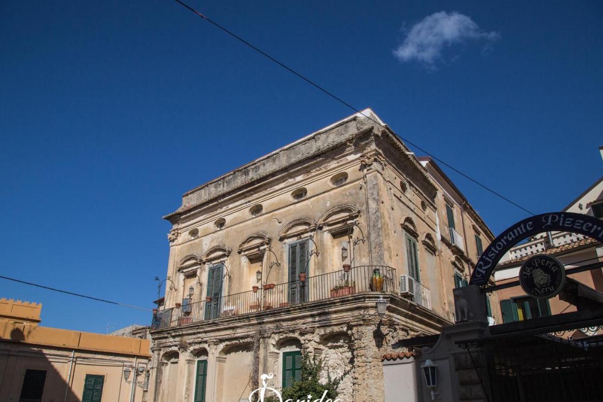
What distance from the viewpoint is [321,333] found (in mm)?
14621

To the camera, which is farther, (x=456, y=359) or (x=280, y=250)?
(x=280, y=250)

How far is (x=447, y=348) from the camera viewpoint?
1045cm

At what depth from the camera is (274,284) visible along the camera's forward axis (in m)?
17.1

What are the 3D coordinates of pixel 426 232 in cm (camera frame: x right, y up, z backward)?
(496, -127, -1890)

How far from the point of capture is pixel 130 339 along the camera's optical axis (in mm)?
26801

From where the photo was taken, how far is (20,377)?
22.0 meters

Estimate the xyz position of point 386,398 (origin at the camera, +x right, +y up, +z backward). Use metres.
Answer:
(2.13, -4.95, -11.87)

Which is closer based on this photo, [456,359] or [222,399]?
[456,359]

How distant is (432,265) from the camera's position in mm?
18813

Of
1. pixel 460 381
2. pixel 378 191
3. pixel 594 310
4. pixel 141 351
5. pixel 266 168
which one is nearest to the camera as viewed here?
pixel 594 310

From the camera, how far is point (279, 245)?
17.8m

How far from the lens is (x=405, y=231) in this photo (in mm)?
16972

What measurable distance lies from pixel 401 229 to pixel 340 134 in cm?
421

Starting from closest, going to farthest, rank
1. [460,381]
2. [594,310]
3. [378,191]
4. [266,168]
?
[594,310] → [460,381] → [378,191] → [266,168]

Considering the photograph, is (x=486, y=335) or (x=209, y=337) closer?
(x=486, y=335)

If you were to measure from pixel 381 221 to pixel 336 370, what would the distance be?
4.81 m

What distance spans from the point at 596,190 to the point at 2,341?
29.5 m

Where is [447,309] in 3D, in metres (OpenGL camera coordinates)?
(5.75, -4.30, -18.75)

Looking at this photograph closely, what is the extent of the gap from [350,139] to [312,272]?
485cm

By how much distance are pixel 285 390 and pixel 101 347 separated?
49.4 ft

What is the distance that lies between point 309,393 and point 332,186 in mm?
7011

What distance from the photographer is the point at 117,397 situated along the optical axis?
2492 centimetres
